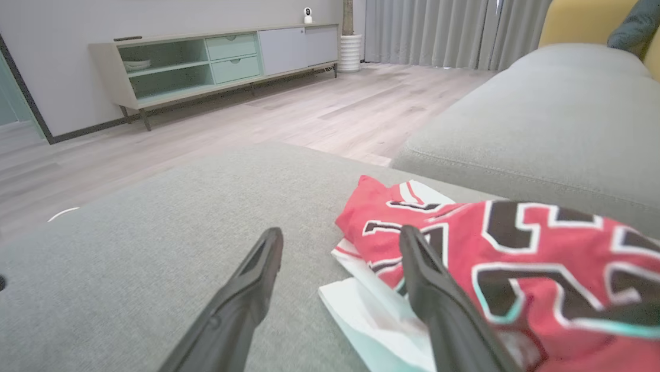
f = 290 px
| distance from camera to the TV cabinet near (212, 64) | 210 cm |
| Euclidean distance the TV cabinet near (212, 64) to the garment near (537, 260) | 234 cm |
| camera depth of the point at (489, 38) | 310 cm |
